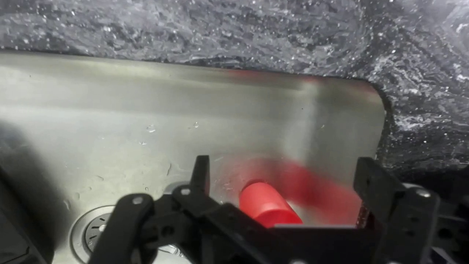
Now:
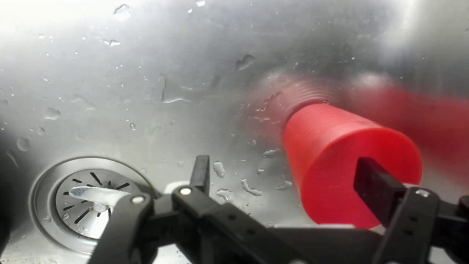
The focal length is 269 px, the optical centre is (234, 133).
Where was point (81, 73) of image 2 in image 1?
[121, 158]
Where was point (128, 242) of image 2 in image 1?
on the gripper
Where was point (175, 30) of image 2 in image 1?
[180, 138]
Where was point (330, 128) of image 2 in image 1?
[260, 203]
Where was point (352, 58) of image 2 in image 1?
[281, 157]
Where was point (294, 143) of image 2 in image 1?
[243, 207]
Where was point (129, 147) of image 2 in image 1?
hidden
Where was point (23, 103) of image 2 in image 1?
[82, 173]
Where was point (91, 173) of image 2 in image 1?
hidden
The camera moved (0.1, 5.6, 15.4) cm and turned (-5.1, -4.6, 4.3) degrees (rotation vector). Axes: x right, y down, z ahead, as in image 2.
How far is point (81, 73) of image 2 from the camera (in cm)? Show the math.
In image 1: (121, 158)
Lens distortion: small
Corrected for the turn = (121, 158) rotated by (5.1, 4.6, -4.3) degrees = (147, 141)
Parallax in y = 141 - 73 = 68 px
Pixels from centre = 141 - 133 = 8 px
Depth = (focal length * move down - pixels from centre * move ahead) / parallax = (269 * 5.6 - 8 * 15.4) / 68 = (1506.4 - 123.2) / 68 = 1383.2 / 68 = 20.3 cm
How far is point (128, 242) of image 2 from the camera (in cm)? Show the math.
In image 1: it moves with the camera, so can't triangulate
Estimated depth: about 8.5 cm
